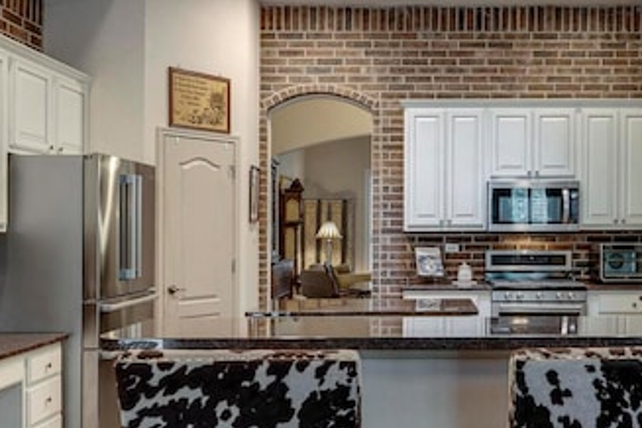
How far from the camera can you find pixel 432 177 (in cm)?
529

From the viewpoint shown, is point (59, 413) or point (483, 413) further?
point (59, 413)

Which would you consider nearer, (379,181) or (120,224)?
(120,224)

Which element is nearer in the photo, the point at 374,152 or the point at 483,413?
the point at 483,413

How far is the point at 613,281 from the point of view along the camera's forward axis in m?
5.02

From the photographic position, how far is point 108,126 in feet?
15.7

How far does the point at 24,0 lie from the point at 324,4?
7.07 ft

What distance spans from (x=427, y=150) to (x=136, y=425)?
13.8 feet

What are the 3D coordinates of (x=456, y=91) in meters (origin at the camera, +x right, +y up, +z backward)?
(1.13, 1.02, -5.51)

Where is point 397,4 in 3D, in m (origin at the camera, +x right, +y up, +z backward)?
(0.64, 1.72, -5.54)

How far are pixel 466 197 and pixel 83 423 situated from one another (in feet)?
9.98

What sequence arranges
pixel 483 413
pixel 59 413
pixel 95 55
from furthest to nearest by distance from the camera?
pixel 95 55 → pixel 59 413 → pixel 483 413

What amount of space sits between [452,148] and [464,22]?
111 centimetres

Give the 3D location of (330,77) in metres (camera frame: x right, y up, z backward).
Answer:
(0.10, 1.13, -5.68)

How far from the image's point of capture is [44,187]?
3993 millimetres

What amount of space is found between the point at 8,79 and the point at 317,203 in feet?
23.6

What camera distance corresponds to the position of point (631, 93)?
5.26m

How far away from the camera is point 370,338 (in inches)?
65.6

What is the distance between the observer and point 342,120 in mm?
9186

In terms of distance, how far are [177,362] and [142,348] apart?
479mm

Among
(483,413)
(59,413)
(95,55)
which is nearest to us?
(483,413)

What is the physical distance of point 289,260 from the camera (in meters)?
10.1

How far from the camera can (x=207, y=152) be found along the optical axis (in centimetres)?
506
